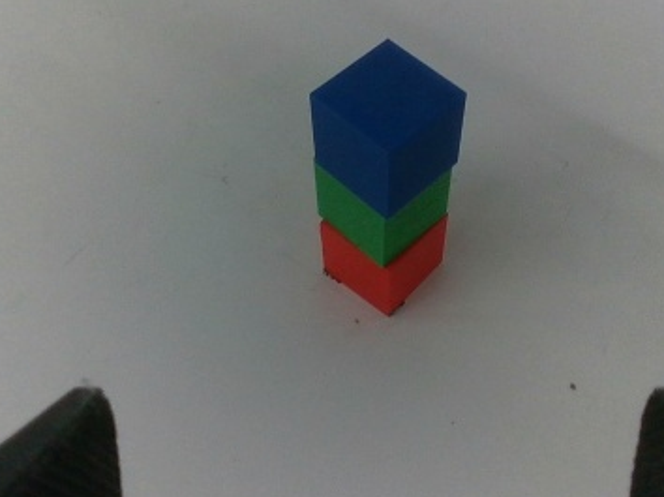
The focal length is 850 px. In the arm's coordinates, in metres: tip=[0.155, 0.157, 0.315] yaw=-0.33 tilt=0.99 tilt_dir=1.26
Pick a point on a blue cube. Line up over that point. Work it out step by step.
Blue cube: at (387, 107)
Spot straight below the gripper: below the picture
Gap right in the picture ~ 0.013 m
Gap up in the picture ~ 0.213 m
Picture right, in the arm's axes = (cos(yaw), sin(yaw)) = (cos(-0.33), sin(-0.33)) = (0.946, -0.324)
Picture up, in the arm's axes = (-sin(yaw), cos(yaw)) = (0.324, 0.946)
Move = gap right * picture right + gap up * picture up = 0.013 * (0.946, -0.324) + 0.213 * (0.324, 0.946) = (0.081, 0.197) m
Goal = tip + move = (0.155, 0.157) + (0.081, 0.197) = (0.236, 0.354) m
Distance to move = sqrt(0.081**2 + 0.197**2) = 0.213 m
Already lined up (within 0.02 m)? 0.213 >= 0.02, so no
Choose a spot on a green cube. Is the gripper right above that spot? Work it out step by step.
Green cube: at (381, 237)
Spot straight below the gripper: below the picture
Gap right in the picture ~ 0.011 m
Gap up in the picture ~ 0.193 m
Picture right, in the arm's axes = (cos(yaw), sin(yaw)) = (cos(-0.33), sin(-0.33)) = (0.946, -0.324)
Picture up, in the arm's axes = (-sin(yaw), cos(yaw)) = (0.324, 0.946)
Move = gap right * picture right + gap up * picture up = 0.011 * (0.946, -0.324) + 0.193 * (0.324, 0.946) = (0.073, 0.179) m
Goal = tip + move = (0.155, 0.157) + (0.073, 0.179) = (0.228, 0.336) m
Distance to move = sqrt(0.073**2 + 0.179**2) = 0.193 m
Lined up (within 0.02 m)? 0.193 >= 0.02, so no
